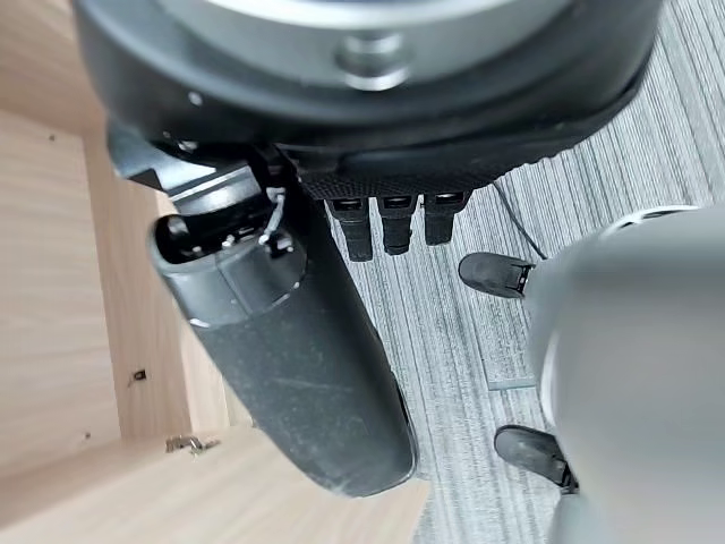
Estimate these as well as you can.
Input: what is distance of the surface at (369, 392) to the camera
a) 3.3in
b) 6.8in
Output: a)
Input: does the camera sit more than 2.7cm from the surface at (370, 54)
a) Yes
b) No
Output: a)
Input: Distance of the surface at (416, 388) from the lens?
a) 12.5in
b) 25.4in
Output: b)
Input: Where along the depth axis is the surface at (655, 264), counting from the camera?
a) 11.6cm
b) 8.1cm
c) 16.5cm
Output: c)
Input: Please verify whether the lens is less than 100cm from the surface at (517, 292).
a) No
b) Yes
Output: b)
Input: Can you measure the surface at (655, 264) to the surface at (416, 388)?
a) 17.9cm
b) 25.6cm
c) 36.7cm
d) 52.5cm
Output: d)
